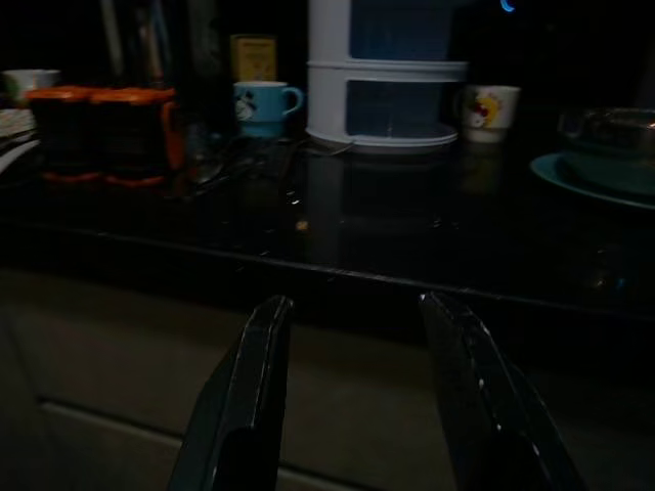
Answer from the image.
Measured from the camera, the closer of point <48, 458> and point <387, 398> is point <387, 398>.
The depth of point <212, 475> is 6.0 centimeters.
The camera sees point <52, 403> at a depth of 46.9 centimeters.
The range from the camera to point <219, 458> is 6.2 centimeters.
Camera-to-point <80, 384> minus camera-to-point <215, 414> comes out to 36.8 centimeters.
